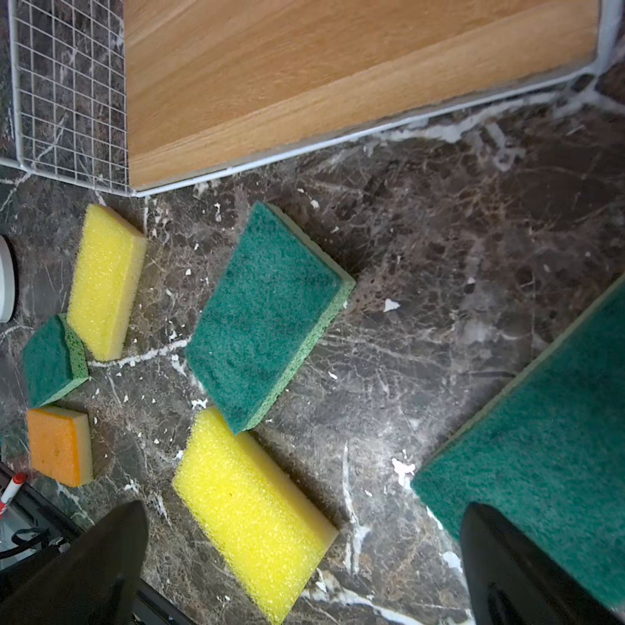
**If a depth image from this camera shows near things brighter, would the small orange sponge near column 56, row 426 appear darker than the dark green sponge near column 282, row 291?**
yes

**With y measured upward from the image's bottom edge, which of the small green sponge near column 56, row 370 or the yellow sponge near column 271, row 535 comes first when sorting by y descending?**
the small green sponge

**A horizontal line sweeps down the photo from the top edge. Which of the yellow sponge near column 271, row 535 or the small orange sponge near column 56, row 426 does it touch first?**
the small orange sponge

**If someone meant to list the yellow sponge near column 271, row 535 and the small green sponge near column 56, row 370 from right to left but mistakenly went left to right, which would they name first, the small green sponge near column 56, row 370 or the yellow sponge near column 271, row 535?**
the small green sponge

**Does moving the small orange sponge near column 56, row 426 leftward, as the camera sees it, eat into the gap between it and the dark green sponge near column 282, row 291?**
no

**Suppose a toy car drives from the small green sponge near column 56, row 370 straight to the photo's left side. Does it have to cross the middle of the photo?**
no

